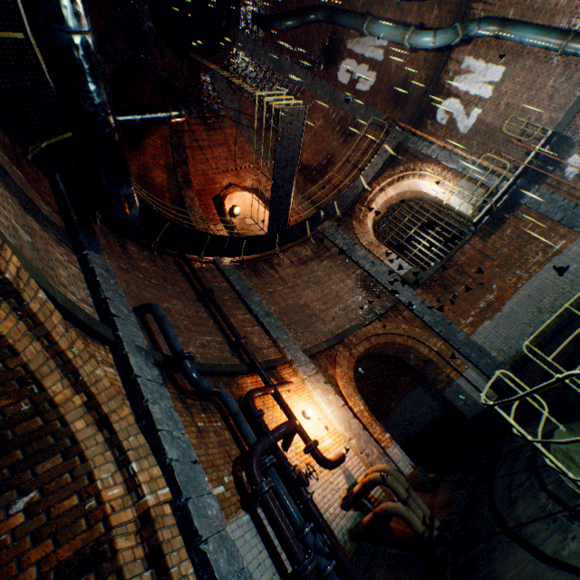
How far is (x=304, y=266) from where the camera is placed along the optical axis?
12656mm

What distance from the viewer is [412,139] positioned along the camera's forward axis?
12.7m

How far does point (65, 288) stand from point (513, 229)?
43.3 ft

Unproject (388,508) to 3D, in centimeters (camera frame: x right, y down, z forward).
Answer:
(172, 382, 506)

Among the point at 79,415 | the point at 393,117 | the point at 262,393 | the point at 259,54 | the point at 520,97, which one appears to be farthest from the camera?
the point at 259,54

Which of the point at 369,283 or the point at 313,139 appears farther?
the point at 313,139

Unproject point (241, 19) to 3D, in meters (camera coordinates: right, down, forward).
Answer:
(-2.14, -11.95, 12.81)

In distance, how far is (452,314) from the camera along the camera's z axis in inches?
424

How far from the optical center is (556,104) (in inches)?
368

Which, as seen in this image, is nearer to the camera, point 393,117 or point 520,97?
point 520,97

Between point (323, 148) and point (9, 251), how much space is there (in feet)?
49.0

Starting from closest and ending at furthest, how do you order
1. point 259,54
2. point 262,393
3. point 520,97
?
point 262,393 → point 520,97 → point 259,54

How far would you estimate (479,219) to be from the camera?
10781 millimetres

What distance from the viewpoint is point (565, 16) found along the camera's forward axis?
8445 millimetres

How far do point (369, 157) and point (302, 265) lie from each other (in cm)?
647

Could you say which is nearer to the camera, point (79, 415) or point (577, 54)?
point (79, 415)

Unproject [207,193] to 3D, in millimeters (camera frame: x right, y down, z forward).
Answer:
(-3825, -4501, 13523)

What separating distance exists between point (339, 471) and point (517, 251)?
9.79 m

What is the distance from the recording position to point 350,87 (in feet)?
45.6

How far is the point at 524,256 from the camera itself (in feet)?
33.9

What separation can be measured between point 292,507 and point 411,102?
1513cm

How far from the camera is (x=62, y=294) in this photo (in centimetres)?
326

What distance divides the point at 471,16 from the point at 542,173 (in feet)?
19.8
